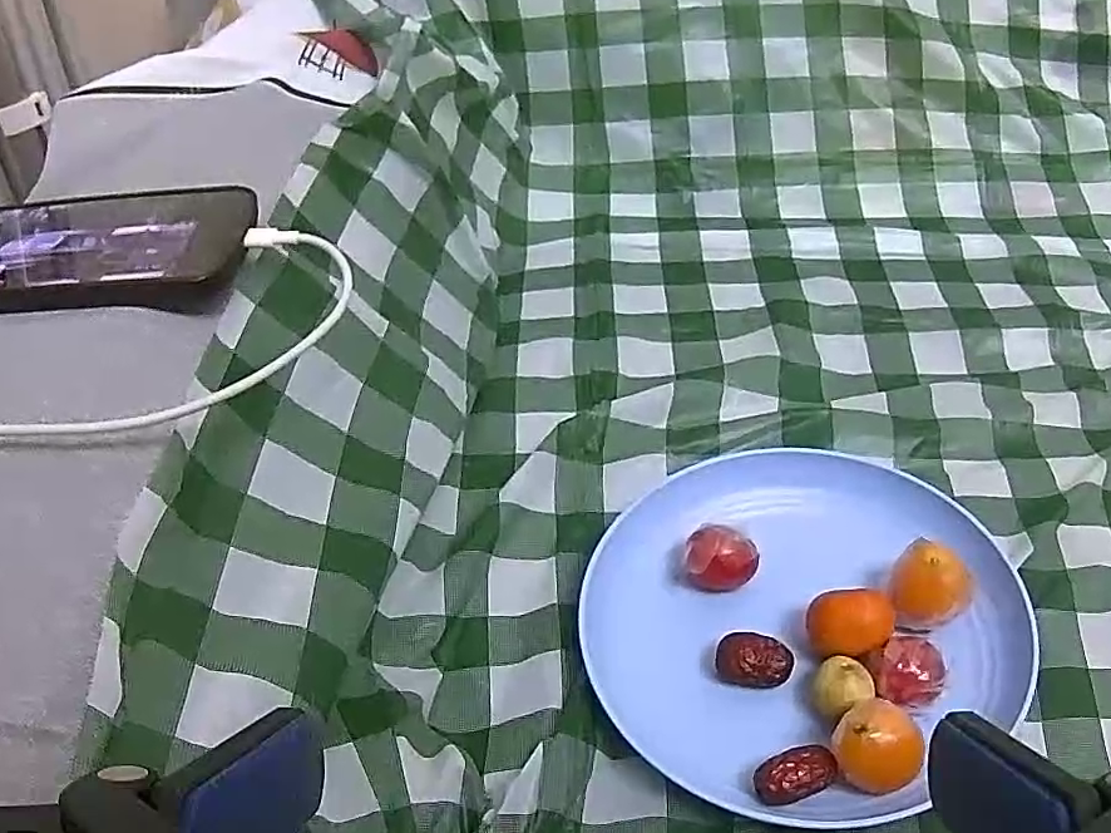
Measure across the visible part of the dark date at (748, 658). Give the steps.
Actual size ≈ 3.3 cm
Endpoints: (715, 652), (793, 668)
Size in pixels = √((793 − 715)² + (668 − 652)²) = 80 px
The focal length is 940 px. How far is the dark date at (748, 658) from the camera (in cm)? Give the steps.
Depth = focal length × actual size / size in pixels = 940 × 3.3 / 80 = 38.8 cm
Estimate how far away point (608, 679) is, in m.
0.38
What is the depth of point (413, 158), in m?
0.51
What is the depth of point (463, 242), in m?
0.53
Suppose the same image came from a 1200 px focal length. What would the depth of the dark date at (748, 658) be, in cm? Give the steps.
Depth = focal length × actual size / size in pixels = 1200 × 3.3 / 80 = 49.5 cm
